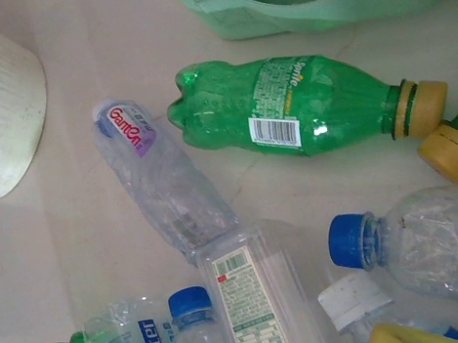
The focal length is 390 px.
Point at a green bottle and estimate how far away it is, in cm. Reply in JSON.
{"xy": [302, 106], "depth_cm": 21.0}
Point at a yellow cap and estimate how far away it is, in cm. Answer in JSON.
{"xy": [449, 150], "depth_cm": 17.5}
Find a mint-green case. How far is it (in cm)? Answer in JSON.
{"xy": [240, 3], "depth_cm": 24.5}
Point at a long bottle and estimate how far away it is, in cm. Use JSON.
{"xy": [430, 242], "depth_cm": 16.9}
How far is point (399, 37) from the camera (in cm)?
23.6
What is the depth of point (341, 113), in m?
0.21
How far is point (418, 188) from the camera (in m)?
0.22
